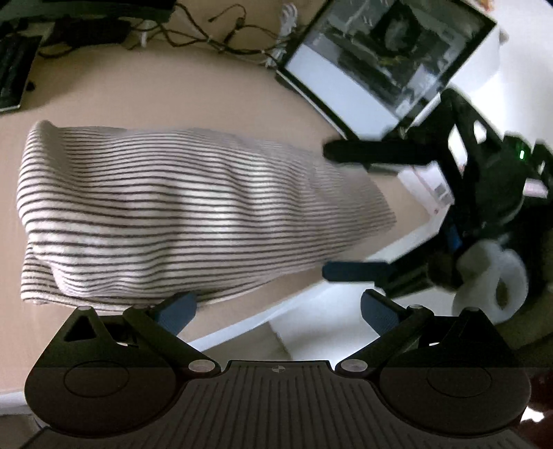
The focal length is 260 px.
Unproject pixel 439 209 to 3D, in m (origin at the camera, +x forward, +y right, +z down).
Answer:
(0.543, 0.390, -0.035)

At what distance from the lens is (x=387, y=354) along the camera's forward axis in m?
0.063

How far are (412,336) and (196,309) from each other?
10.9 centimetres

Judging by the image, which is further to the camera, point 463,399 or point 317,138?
point 317,138

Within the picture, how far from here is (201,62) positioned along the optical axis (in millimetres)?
386

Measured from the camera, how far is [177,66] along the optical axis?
332mm

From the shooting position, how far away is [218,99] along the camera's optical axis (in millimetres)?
320

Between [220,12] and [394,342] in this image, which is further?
[220,12]

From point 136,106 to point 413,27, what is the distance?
19.03 inches

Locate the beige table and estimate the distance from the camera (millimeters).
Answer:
(207,93), 318 millimeters

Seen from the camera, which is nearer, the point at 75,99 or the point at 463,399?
the point at 463,399

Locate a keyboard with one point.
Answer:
[14,69]

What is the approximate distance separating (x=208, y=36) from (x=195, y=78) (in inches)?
7.15

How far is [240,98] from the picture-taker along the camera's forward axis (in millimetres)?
360

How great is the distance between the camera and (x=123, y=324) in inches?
3.13

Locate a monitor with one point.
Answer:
(380, 59)

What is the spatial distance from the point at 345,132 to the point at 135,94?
383 millimetres

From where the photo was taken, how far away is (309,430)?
37 mm

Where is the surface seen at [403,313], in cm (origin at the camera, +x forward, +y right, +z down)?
(9.4, 5.1, 3.7)

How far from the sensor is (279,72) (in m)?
0.553
